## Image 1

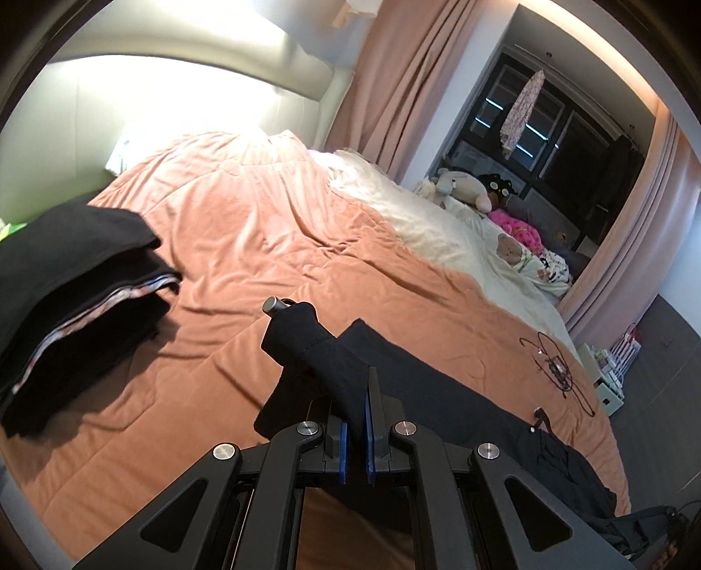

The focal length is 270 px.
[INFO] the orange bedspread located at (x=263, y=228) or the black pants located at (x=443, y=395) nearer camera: the black pants
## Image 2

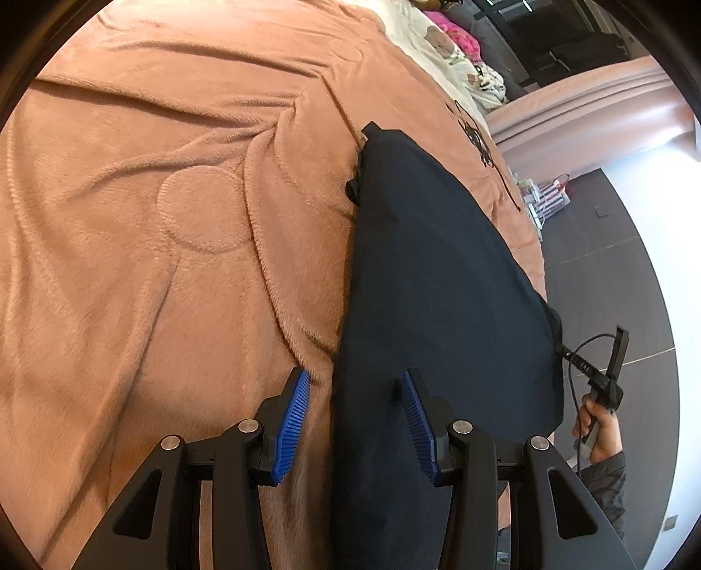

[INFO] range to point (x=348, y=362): 11.3 cm
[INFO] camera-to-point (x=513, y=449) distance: 6.2 cm
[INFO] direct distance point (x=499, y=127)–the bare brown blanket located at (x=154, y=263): 157.8 cm
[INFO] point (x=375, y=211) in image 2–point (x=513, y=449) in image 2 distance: 13.7 cm
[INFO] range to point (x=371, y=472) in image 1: 6.5 cm
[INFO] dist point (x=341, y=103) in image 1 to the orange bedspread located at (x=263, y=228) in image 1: 111.6 cm
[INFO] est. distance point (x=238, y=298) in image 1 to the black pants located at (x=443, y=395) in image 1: 36.5 cm
